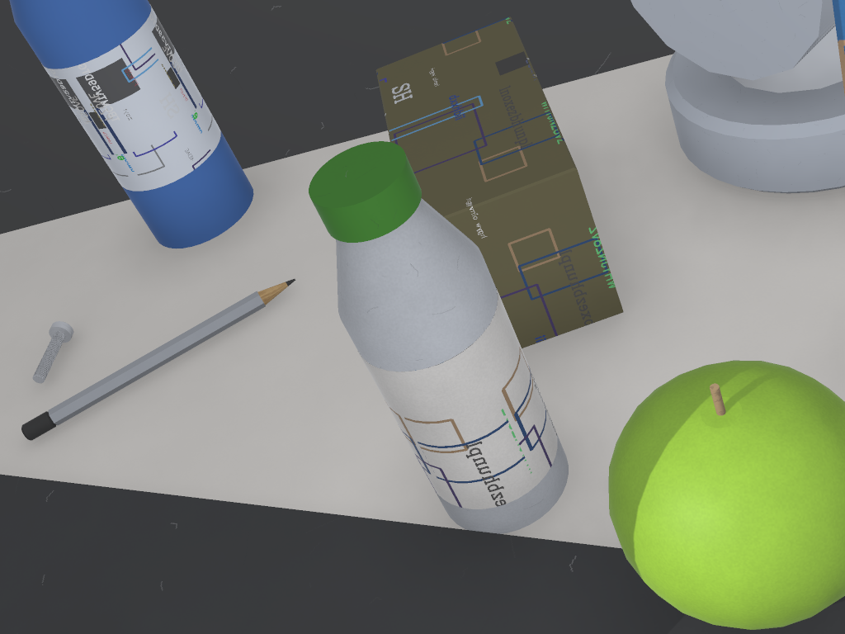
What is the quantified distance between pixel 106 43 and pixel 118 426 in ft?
0.58

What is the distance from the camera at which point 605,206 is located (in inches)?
19.94

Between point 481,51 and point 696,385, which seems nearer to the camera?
point 696,385

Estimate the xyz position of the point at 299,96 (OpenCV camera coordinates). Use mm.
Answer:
(-86, -154, 789)

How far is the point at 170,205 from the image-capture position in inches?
23.11

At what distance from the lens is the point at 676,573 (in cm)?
30.4

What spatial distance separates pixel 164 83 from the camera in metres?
0.56

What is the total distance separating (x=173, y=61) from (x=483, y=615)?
0.33 meters

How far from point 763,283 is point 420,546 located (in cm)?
16.7

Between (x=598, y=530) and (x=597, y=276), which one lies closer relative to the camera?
(x=598, y=530)

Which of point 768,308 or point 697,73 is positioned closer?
point 768,308

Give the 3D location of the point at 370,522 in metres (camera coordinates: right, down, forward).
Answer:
(-0.019, 0.076, 0.416)

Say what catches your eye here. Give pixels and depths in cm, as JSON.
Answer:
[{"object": "pencil", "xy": [150, 361], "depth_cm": 53.1}, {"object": "bottle", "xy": [438, 343], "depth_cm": 33.6}]

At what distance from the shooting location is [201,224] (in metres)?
0.60

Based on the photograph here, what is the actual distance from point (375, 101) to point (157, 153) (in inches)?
9.89

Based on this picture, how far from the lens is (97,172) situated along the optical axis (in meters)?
0.85

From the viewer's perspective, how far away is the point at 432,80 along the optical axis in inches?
19.26

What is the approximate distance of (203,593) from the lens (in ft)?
1.38
